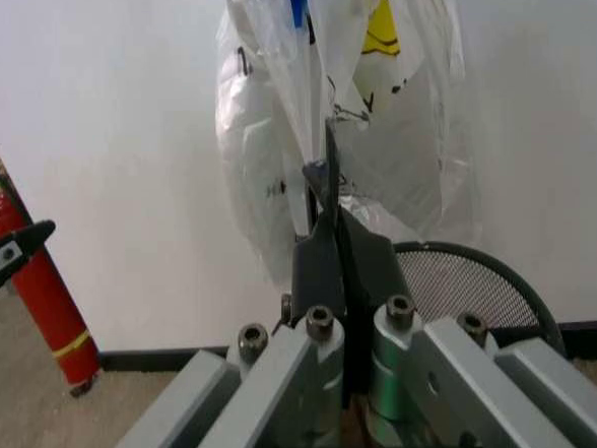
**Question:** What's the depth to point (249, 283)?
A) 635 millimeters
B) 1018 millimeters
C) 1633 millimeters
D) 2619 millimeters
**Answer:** A) 635 millimeters

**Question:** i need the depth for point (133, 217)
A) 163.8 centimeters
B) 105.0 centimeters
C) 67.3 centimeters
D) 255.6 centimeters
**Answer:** C) 67.3 centimeters

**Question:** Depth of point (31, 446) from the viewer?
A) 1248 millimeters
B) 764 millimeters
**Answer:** B) 764 millimeters

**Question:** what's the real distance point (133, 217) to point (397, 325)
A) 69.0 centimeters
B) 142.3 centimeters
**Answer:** A) 69.0 centimeters

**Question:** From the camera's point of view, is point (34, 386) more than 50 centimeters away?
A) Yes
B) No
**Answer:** A) Yes

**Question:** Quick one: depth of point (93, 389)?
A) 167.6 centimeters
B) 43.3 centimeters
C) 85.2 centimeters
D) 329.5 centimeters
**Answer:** C) 85.2 centimeters

